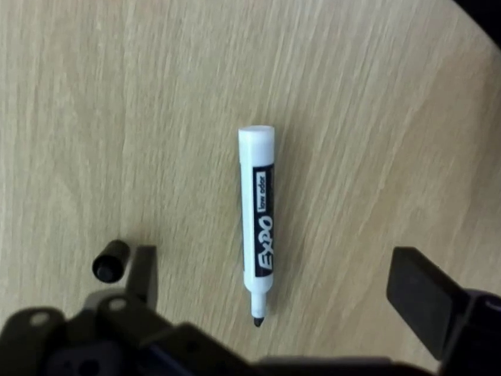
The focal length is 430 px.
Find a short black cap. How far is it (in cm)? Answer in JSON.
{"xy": [109, 263], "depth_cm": 24.2}
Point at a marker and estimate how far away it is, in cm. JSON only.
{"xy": [256, 135], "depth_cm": 21.7}
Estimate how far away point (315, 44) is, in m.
0.215
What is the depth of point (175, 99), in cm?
23.0
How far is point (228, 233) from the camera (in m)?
0.255
